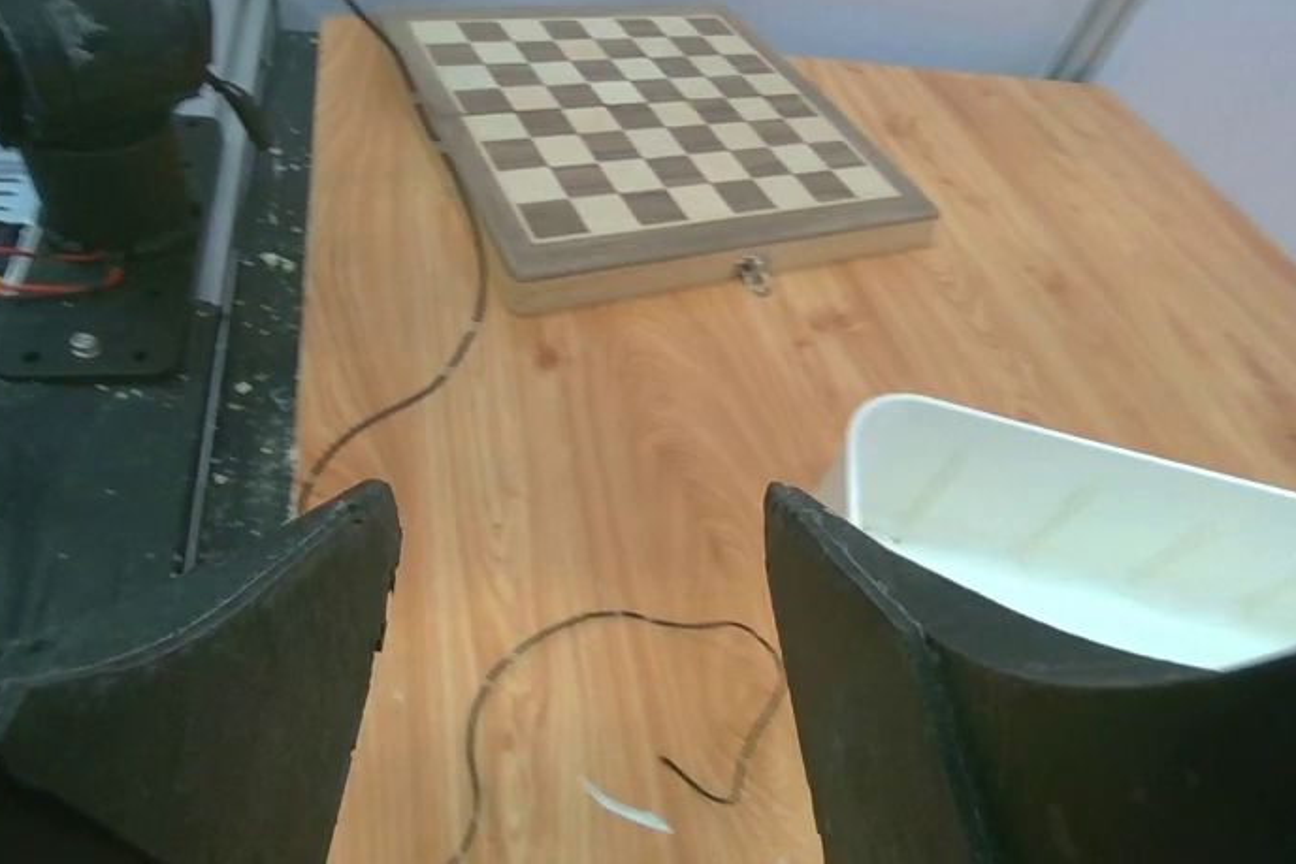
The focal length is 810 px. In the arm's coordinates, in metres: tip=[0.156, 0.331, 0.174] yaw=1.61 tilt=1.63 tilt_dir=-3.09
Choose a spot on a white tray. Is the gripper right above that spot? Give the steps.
White tray: at (1183, 563)
Where the gripper would land: (501, 792)
Gap right in the image ≈ 0.283 m
Gap up in the image ≈ 0.103 m
Image right, in the arm's axes = (cos(yaw), sin(yaw)) = (cos(1.61), sin(1.61)) = (-0.039, 0.999)
Image up, in the arm's axes = (-sin(yaw), cos(yaw)) = (-0.999, -0.039)
Move = gap right · image right + gap up · image up = 0.283 · (-0.039, 0.999) + 0.103 · (-0.999, -0.039) = (-0.114, 0.279) m
Target = tip + move = (0.156, 0.331) + (-0.114, 0.279) = (0.042, 0.610) m
Length of the move = √((-0.114)² + 0.279²) = 0.301 m
Lined up (within 0.02 m)? 0.301 ≥ 0.02, so no
